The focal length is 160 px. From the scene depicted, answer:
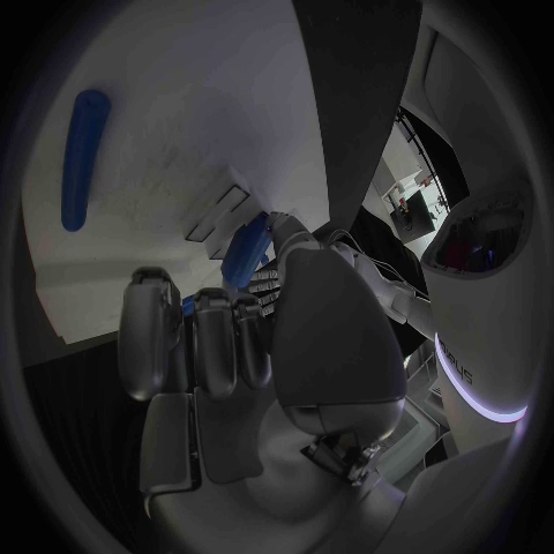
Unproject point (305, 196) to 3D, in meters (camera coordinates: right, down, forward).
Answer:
(0.039, -0.078, 0.176)

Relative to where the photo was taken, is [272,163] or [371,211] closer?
[272,163]

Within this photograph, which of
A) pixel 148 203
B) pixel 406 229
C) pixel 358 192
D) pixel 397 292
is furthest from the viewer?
pixel 406 229

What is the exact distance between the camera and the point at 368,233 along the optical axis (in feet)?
4.004

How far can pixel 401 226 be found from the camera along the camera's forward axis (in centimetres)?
129.9

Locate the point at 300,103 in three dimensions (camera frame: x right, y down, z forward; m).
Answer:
(0.016, -0.082, 0.069)

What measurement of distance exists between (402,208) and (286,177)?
1.765 metres

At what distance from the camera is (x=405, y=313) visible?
449 mm

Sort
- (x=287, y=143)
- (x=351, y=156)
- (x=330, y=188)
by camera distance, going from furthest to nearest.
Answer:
1. (x=330, y=188)
2. (x=351, y=156)
3. (x=287, y=143)

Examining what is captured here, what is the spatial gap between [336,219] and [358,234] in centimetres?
110.7

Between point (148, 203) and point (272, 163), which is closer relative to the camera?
point (148, 203)

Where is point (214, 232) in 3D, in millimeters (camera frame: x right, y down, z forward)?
(-49, -29, 121)

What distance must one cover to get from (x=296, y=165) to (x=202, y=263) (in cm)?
14.6

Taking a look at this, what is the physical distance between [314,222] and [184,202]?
23.7cm

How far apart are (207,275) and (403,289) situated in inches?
25.58

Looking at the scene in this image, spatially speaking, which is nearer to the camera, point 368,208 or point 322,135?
point 322,135

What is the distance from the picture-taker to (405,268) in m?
1.086

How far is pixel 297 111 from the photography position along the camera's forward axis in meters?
0.073

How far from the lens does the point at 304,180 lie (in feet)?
0.474

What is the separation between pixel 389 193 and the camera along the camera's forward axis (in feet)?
4.020

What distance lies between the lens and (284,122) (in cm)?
7.8

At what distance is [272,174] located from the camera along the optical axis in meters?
0.116

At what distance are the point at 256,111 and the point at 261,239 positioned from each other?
0.259 ft
